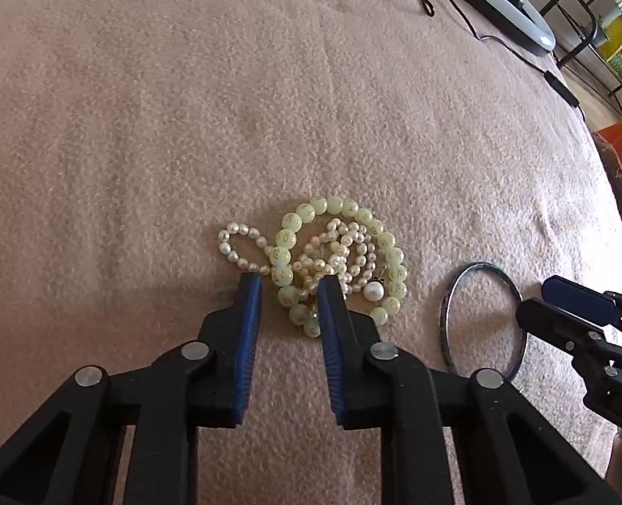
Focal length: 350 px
From where this photo was taken, how far away is point column 260, row 66? Round it. Don't use digits.
=> fifteen centimetres
Please determine how far apart point column 134, row 93 and point column 297, row 125 are. Round it. Don't use digits.
=> seven centimetres
What's the depth of point column 506, row 139 in this frame? Round it. Don't use digits.
=> twenty-two centimetres
i need the depth for point column 575, row 116
Round it. Don't use digits.
=> thirty-three centimetres
